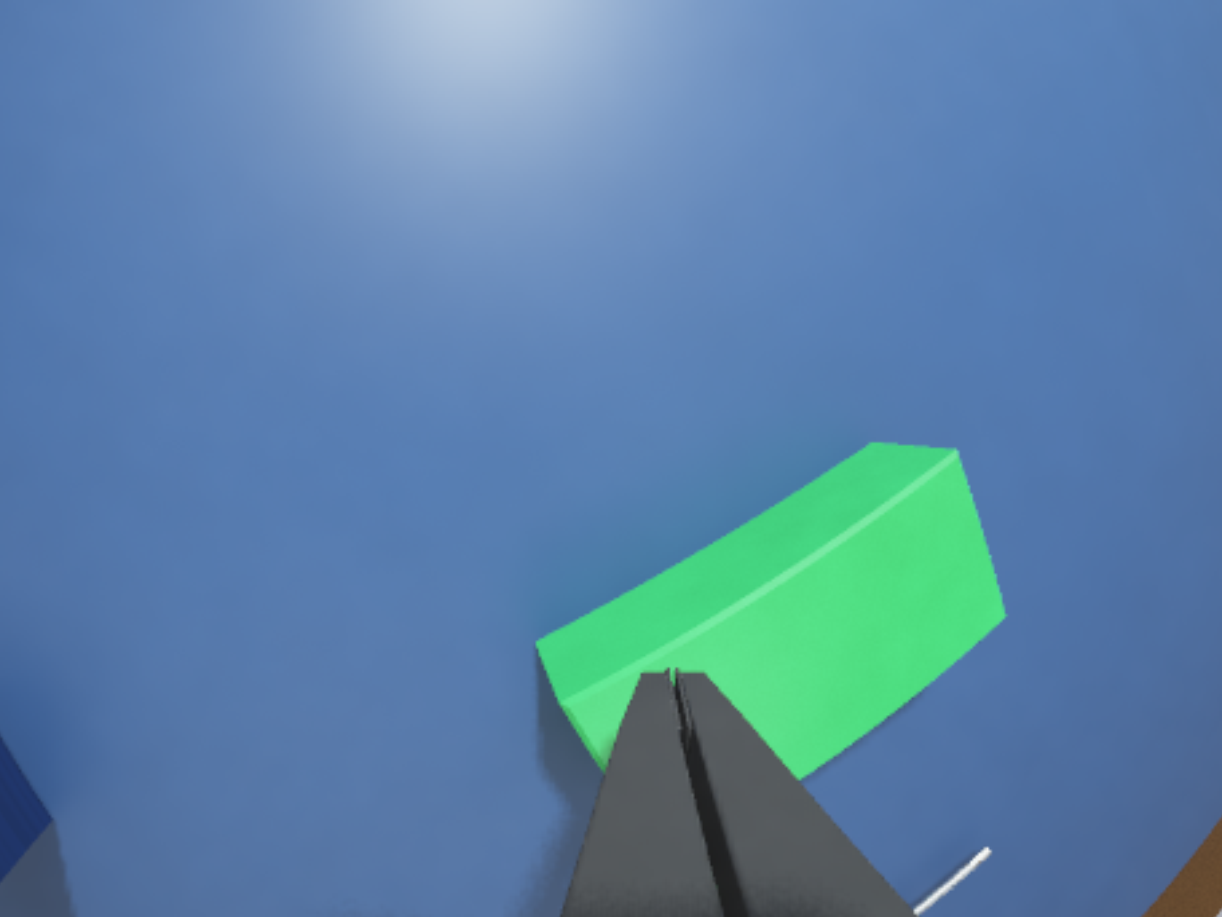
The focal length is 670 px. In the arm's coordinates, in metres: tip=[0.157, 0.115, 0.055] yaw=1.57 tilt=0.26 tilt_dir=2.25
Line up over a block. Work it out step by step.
Block: at (802, 609)
Spot straight below the gripper: (590, 587)
Error right in the image ≈ 0.039 m
Error up in the image ≈ 0.003 m
Image right, in the arm's axes = (cos(yaw), sin(yaw)) = (cos(1.57), sin(1.57)) = (0.001, 1.000)
Image up, in the arm's axes = (-sin(yaw), cos(yaw)) = (-1.000, 0.001)
Move = error right × image right + error up × image up = 0.039 × (0.001, 1.000) + 0.003 × (-1.000, 0.001) = (-0.003, 0.039) m
Goal = tip + move = (0.157, 0.115) + (-0.003, 0.039) = (0.154, 0.154) m
Distance to move = √((-0.003)² + 0.039²) = 0.039 m
Lined up before the move (within 0.02 m)? 0.039 ≥ 0.02, so no
